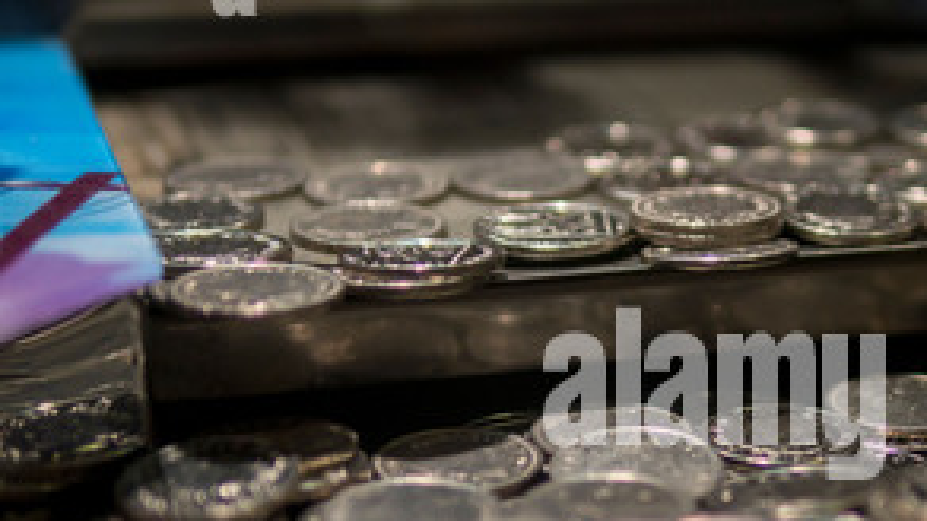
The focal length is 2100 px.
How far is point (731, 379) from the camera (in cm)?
31.0
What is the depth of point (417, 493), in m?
0.258
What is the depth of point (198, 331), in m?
0.276
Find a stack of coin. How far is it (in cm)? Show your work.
Location: (417, 268)
Opposite edges: (338, 274), (503, 258)
Apparent span = √((503 - 338)² + (274 - 258)²) = 166 px
True span ≈ 2.2 cm
Distance = focal length · true span / apparent span = 2100 · 2.2 / 166 = 27.8 cm
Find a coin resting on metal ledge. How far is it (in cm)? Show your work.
Location: (249, 290)
Opposite edges: (150, 297), (341, 287)
Apparent span = √((341 - 150)² + (297 - 287)²) = 191 px
True span ≈ 2.5 cm
Distance = focal length · true span / apparent span = 2100 · 2.5 / 191 = 27.5 cm
